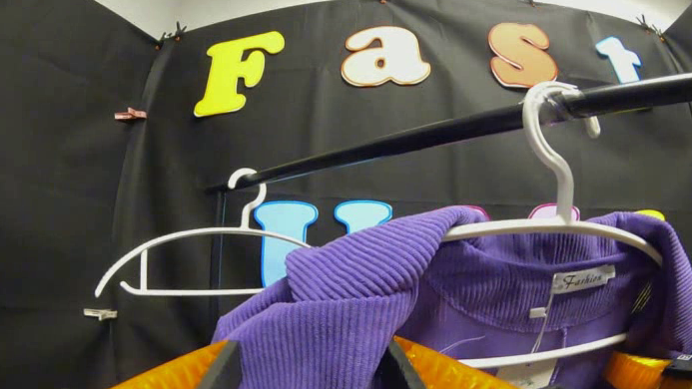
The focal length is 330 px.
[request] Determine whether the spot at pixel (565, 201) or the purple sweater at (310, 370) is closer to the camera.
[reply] The purple sweater at (310, 370)
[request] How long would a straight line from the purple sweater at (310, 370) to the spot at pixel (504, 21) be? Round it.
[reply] 105 centimeters
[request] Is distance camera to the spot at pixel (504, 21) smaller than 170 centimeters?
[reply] Yes
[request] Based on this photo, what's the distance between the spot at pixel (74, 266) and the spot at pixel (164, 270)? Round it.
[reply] 30 centimeters
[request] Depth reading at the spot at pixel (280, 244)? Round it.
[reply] 74 centimeters
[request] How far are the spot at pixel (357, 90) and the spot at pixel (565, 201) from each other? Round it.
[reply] 72 centimeters
